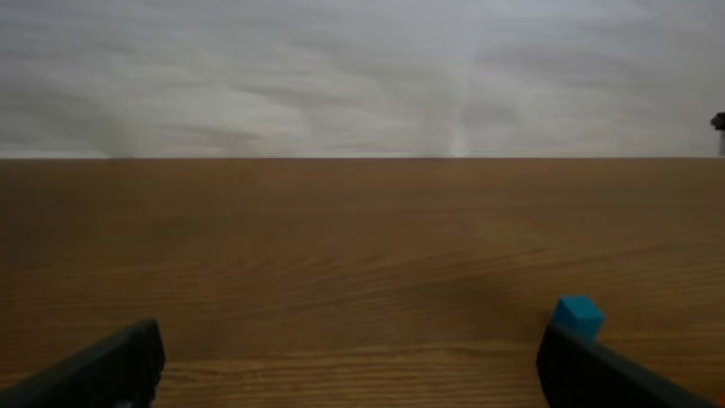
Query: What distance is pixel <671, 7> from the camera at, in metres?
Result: 0.604 m
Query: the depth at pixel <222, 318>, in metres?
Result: 0.330 m
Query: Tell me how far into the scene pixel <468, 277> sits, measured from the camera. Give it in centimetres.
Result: 40.2 cm
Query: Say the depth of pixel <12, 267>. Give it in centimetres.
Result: 36.5 cm
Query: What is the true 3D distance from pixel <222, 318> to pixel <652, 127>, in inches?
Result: 30.3 in
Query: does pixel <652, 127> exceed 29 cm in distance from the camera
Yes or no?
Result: Yes
